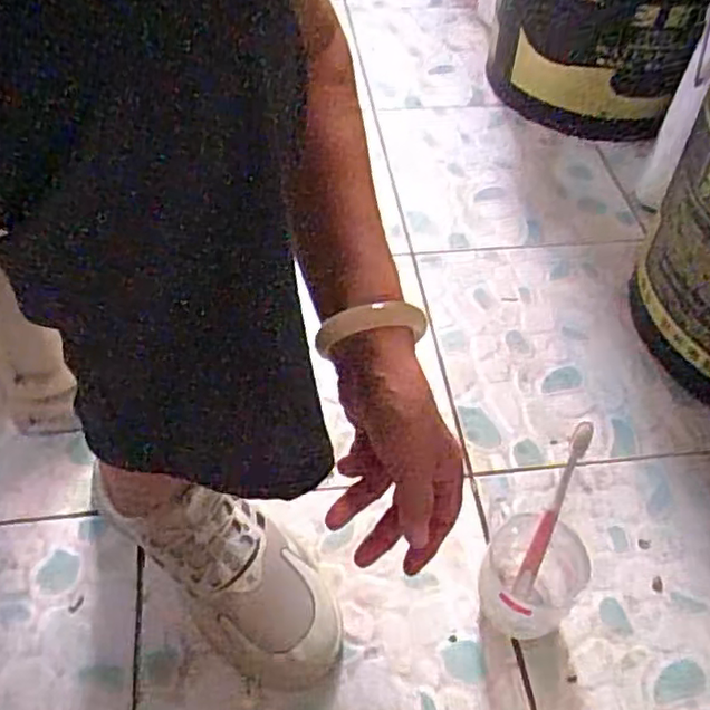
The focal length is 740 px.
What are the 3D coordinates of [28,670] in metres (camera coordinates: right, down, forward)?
(-0.251, 0.242, 0.568)

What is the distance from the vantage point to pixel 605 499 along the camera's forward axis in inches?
26.76

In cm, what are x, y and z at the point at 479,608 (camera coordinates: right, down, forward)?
(10.3, 20.9, 60.9)

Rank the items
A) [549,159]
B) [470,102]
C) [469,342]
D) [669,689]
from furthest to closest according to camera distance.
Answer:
[470,102], [549,159], [469,342], [669,689]

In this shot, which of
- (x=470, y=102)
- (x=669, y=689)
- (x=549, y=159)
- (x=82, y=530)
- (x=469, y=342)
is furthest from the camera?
(x=470, y=102)

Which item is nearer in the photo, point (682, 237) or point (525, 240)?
point (682, 237)

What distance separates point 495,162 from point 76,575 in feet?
2.348

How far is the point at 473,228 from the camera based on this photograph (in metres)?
0.911

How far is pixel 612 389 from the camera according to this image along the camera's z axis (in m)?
0.745

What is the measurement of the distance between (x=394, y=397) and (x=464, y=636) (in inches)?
10.33

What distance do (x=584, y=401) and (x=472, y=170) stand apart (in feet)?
1.272

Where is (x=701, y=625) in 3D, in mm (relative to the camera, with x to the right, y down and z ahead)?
(286, 223, 609)

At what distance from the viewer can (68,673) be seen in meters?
0.568

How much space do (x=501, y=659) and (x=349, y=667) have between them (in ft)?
0.399

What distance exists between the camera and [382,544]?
18.99 inches

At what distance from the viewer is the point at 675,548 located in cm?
64.8

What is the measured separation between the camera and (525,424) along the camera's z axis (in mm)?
725

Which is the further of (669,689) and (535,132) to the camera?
(535,132)

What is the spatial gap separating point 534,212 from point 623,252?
0.417 feet

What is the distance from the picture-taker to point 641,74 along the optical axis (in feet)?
3.014

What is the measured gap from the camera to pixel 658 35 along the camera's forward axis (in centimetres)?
88.9

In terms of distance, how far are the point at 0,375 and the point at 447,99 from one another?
0.763 metres

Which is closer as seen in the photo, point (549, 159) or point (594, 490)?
point (594, 490)
